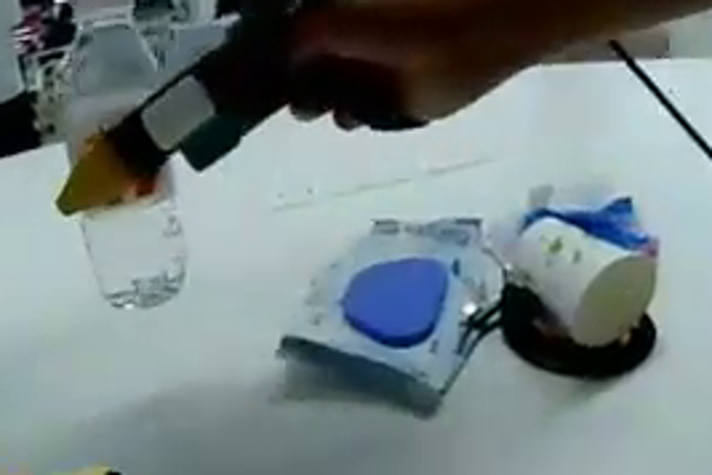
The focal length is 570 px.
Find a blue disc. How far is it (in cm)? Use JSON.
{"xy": [398, 300], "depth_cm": 41.4}
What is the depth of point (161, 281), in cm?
28.2
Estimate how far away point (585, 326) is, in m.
0.338
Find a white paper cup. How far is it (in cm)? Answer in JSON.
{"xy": [593, 286], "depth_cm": 32.9}
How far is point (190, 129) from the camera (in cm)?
21.7
